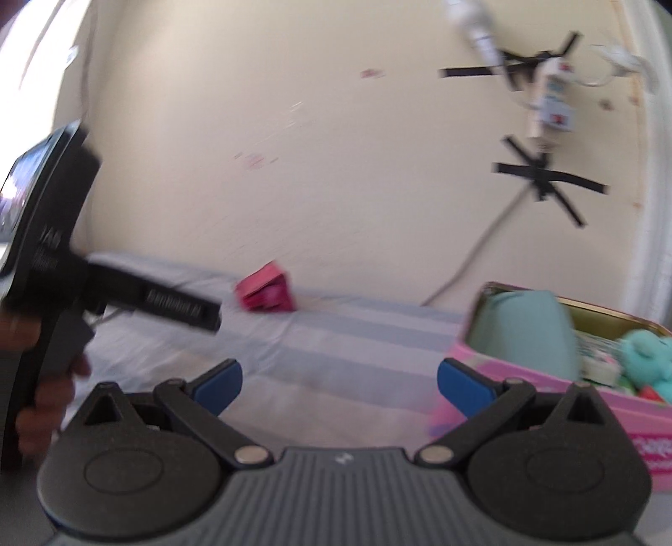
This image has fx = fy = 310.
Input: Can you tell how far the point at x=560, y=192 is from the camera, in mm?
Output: 419 mm
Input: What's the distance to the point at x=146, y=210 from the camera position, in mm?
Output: 572 mm
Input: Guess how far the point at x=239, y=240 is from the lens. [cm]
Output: 54.9 cm
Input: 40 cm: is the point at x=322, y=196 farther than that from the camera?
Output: yes
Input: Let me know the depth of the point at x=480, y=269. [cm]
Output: 48.1 cm
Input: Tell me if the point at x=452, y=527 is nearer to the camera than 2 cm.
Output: no
